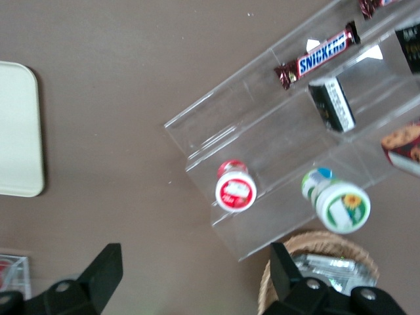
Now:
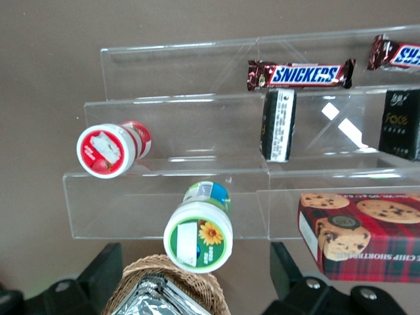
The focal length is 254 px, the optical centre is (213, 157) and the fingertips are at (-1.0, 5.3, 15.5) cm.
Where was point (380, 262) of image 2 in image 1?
out of view
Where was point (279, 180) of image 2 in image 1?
[359, 141]
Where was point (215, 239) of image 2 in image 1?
[356, 202]
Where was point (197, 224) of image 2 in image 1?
[341, 200]
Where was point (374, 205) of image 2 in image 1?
out of view
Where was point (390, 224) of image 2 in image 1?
out of view
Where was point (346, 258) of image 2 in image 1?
out of view
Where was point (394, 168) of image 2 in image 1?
out of view
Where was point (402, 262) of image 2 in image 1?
out of view
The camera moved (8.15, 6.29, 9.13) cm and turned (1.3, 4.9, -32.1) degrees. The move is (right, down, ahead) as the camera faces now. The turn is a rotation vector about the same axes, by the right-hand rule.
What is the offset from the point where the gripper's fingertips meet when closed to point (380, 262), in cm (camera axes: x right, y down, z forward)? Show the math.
In image 1: out of view, so can't triangulate
Depth by eye ≈ 18.9 cm
Right of the camera ≈ 12.6 cm
Down from the camera ≈ 7.9 cm
From the fingertips = (right, down, depth) - fingertips = (12.6, 7.9, 18.9) - (-1.0, 5.3, 15.5) = (13.6, 2.6, 3.4) cm
Between the fingers? no
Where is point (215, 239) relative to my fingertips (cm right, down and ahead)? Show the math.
In image 1: (356, 202)
Lens distortion: small
With the camera's turn undone = (356, 202) rotated by (-1.3, -4.9, 32.1) degrees = (285, 267)
Parallax in x = 285 - 215 = 70 px
Pixels from centre = 285 - 213 = 72 px
Depth = (focal length × move right - pixels from centre × move ahead) / parallax = (254 × 8.15 - 72 × 9.13) / 70 = (2070.1 - 657.36) / 70 = 1412.74 / 70 = 20.2 cm
Right of the camera = (x - centre x) × depth / focal length = (215 - 213) × 20.2 / 254 = 0.2 cm
Down from the camera = (y - centre y) × depth / focal length = (239 - 157) × 20.2 / 254 = 6.5 cm
From the fingertips = (right, down, depth) - fingertips = (0.2, 6.5, 20.2) - (-1.0, 5.3, 15.5) = (1.2, 1.2, 4.7) cm
Between the fingers? no
